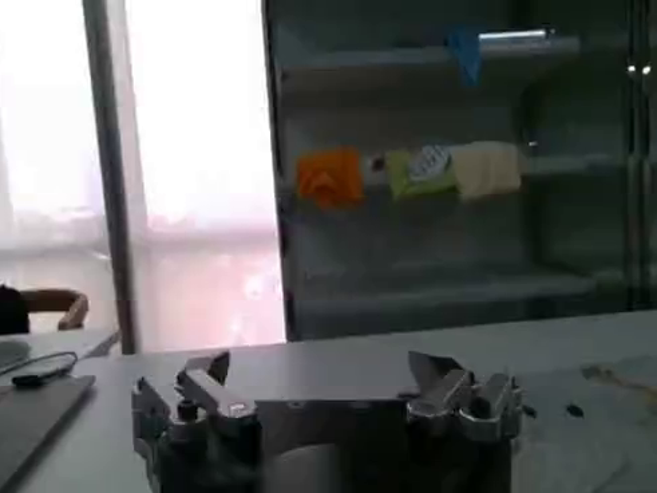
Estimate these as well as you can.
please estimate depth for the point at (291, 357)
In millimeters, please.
about 654 millimeters
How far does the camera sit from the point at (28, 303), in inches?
about 63.4 inches
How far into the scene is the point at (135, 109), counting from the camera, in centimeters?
about 173.6 centimeters
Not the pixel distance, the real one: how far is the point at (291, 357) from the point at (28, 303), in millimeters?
about 1462 millimeters
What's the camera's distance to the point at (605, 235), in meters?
about 1.355 meters
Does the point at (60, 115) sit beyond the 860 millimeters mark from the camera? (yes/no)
yes
